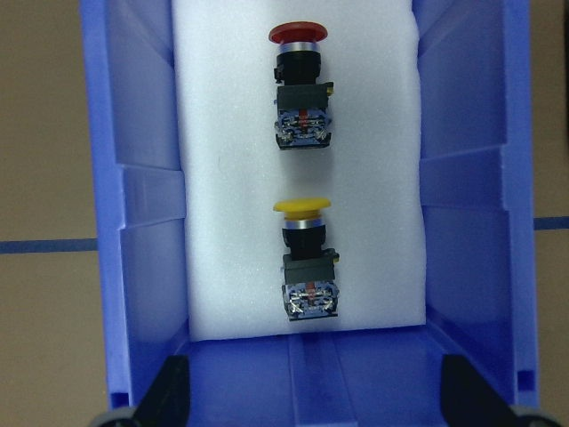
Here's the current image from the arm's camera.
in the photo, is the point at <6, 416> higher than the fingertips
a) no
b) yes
a
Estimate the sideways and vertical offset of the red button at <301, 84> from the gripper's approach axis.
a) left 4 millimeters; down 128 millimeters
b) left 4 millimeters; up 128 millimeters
b
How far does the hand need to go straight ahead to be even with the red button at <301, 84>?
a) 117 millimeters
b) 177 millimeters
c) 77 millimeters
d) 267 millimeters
a
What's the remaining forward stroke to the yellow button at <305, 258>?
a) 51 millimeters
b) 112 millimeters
b
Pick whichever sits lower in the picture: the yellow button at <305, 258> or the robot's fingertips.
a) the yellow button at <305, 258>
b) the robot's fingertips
b
